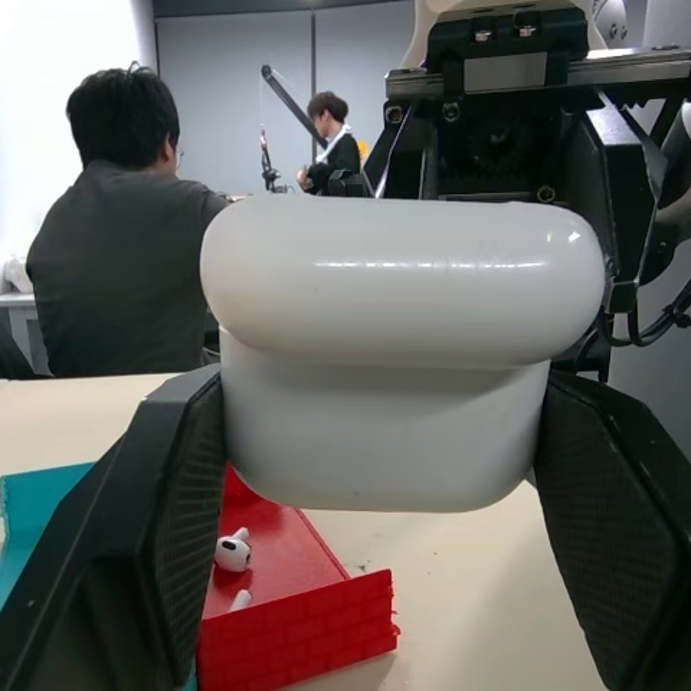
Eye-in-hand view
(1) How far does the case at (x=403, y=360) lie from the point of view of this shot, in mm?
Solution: Roughly 77 millimetres
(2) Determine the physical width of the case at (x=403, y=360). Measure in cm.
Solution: Roughly 4.8 centimetres
